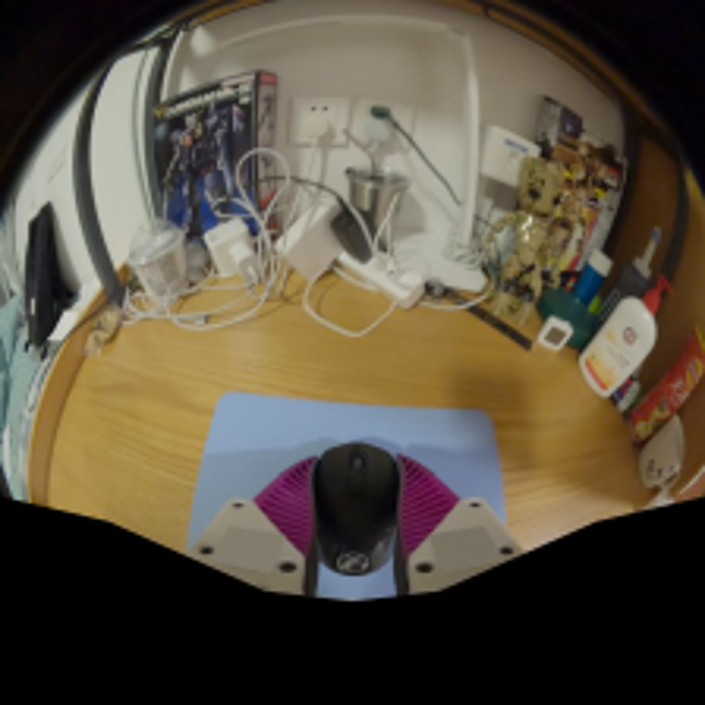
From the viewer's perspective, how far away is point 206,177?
0.986 feet

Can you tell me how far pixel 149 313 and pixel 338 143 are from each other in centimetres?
37.2

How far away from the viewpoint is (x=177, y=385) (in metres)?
0.245

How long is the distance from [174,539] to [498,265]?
20.29 inches

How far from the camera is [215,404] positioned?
0.238m

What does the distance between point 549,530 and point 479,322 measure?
274 millimetres

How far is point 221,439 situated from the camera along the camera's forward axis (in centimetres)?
21.4

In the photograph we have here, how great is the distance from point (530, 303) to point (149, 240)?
20.96 inches

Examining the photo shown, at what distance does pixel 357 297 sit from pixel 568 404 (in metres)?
0.309

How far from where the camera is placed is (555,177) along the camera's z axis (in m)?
0.223

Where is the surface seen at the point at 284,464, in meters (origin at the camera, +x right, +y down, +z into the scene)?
(-0.056, 0.092, 0.207)

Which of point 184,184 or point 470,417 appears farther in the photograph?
point 184,184

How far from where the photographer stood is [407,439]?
0.230 m

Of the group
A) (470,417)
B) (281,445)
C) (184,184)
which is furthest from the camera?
(184,184)

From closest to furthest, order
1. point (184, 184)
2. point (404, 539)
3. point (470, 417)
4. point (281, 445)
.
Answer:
point (404, 539)
point (281, 445)
point (470, 417)
point (184, 184)

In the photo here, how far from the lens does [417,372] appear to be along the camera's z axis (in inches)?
10.98

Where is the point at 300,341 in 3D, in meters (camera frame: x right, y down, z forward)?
(-0.057, -0.011, 0.294)

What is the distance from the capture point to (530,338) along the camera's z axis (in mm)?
329

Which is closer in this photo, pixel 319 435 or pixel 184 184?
pixel 319 435

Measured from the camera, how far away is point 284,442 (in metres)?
0.220

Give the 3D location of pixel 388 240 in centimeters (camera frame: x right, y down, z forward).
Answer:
(4.9, -15.4, 35.9)

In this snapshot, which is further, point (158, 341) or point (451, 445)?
point (158, 341)

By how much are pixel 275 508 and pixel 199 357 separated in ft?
0.748
